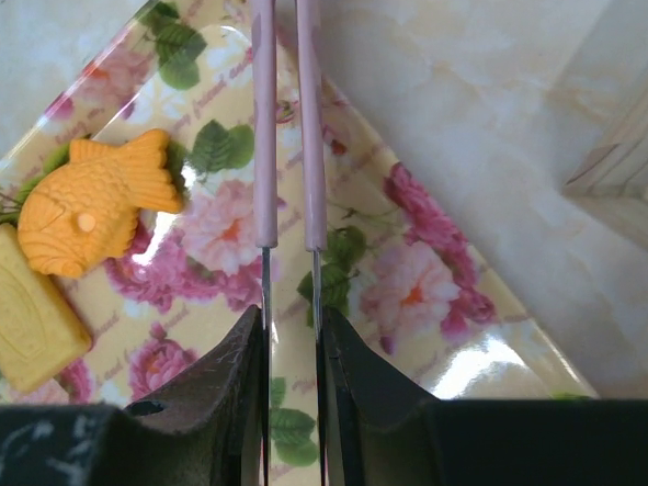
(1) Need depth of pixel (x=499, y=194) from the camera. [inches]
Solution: 6.2 in
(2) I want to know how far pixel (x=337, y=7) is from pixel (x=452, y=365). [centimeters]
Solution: 12.6 cm
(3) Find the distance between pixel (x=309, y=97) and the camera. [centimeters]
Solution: 12.9 cm
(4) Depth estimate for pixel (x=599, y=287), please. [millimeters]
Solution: 156 mm
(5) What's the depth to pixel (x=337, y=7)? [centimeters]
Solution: 15.7 cm
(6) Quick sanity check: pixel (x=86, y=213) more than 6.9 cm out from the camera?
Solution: Yep
